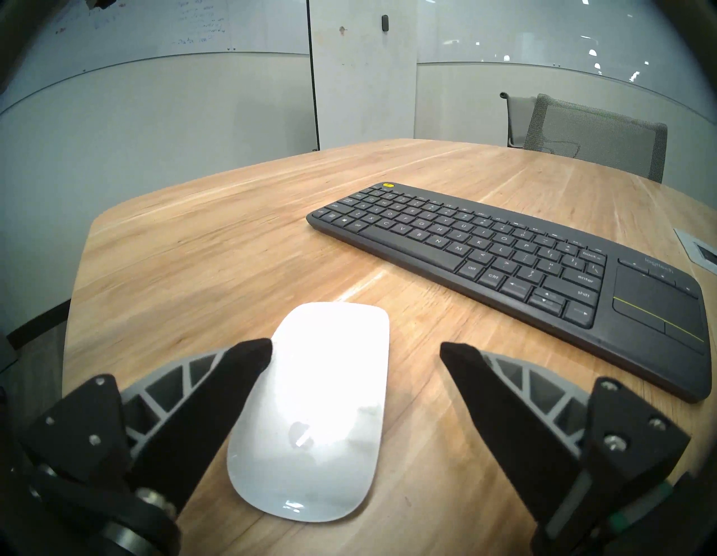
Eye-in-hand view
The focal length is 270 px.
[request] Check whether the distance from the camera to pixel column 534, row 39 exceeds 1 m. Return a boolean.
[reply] True
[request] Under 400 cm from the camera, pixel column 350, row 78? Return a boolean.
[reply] True
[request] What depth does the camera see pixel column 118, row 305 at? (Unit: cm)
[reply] Around 18.4 cm.
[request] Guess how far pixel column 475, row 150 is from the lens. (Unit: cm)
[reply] Around 70.7 cm.
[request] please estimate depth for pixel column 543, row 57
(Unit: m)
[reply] Around 1.685 m.
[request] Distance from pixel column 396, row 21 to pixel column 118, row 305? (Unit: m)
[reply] Around 2.710 m.
